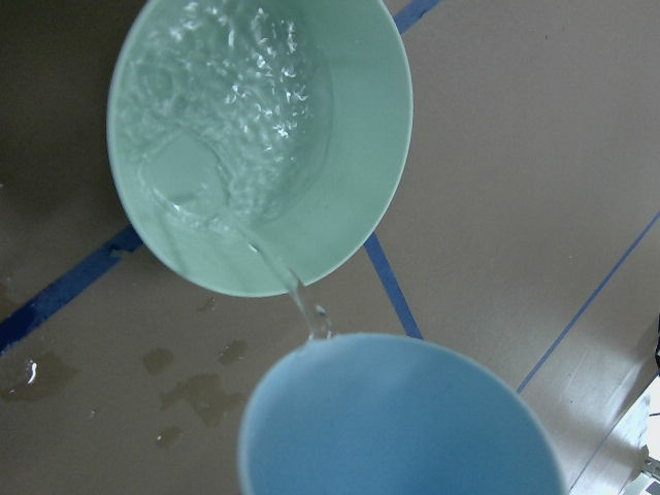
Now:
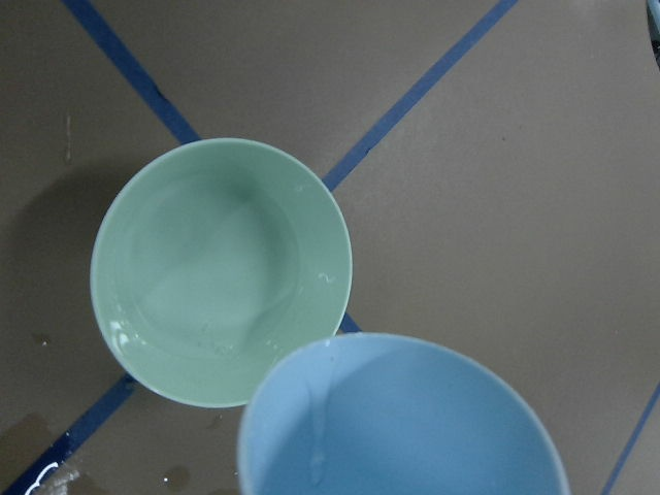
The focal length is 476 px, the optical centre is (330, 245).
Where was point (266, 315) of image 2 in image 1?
[284, 191]
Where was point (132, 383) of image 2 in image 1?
[120, 250]
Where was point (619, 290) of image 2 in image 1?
[584, 218]
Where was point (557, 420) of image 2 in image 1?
[504, 330]
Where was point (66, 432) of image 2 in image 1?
[30, 302]
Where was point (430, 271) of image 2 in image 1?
[445, 171]
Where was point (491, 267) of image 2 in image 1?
[496, 177]
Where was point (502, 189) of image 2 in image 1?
[529, 94]
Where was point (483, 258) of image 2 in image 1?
[493, 166]
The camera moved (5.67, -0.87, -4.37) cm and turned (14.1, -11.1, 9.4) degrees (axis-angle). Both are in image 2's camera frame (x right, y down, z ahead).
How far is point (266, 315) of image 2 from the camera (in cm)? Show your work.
Same point in image 1: (284, 191)
Lens distortion: small
With the camera's turn undone = (284, 191) rotated by (-14.1, 11.1, -9.4) degrees = (378, 309)
Shift in x = 378 - 266 = 112 px
Pixels from centre = 378 - 330 = 48 px
Depth = (focal length * move right - pixels from centre * move ahead) / shift = (476 * 5.67 - 48 * (-4.37)) / 112 = (2698.92 - (-209.76)) / 112 = 2908.68 / 112 = 26.0 cm
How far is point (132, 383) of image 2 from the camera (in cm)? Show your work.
Same point in image 1: (120, 250)
Lens distortion: small
With the camera's turn undone = (120, 250) rotated by (-14.1, 11.1, -9.4) degrees = (230, 392)
Shift in x = 230 - 132 = 98 px
Pixels from centre = 230 - 330 = -100 px
Depth = (focal length * move right - pixels from centre * move ahead) / shift = (476 * 5.67 - (-100) * (-4.37)) / 98 = (2698.92 - 437) / 98 = 2261.92 / 98 = 23.1 cm
